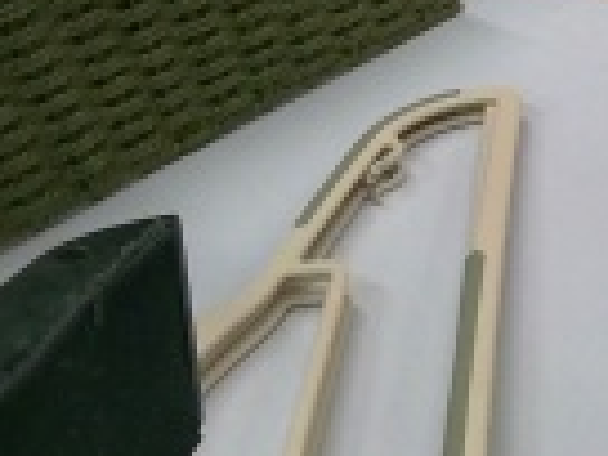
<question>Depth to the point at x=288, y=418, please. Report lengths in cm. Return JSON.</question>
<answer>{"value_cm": 33.8}</answer>
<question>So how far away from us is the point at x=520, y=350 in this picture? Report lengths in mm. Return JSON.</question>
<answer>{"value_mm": 331}</answer>
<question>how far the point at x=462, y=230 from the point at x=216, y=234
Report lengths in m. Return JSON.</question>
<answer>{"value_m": 0.110}</answer>
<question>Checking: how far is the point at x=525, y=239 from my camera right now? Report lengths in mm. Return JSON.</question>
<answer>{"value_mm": 381}</answer>
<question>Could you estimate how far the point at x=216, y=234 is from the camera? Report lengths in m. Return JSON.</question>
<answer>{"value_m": 0.442}</answer>
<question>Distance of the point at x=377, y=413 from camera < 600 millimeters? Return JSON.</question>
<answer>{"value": true}</answer>
